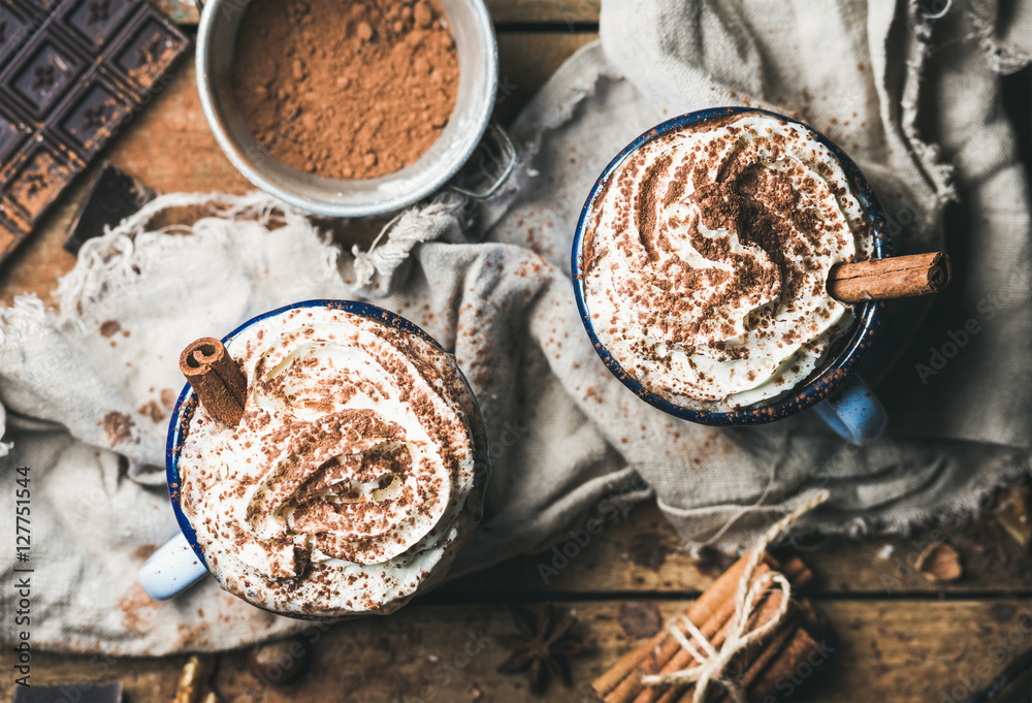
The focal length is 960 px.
(1) Estimate the blue enamel mug seen at (187,545)'s real width, not how big it looks in the image.
Solution: 8.4 cm
(2) How wide should I open the fingers to get around the hot chocolate drink seen at (333,466)?
Solution: 8.1 cm
(3) Where along the depth axis is the blue enamel mug seen at (187,545), counting from the camera?
Solution: 26.5 cm
(4) The hot chocolate drink seen at (333,466) or the star anise pod, which one's closer?
Solution: the hot chocolate drink
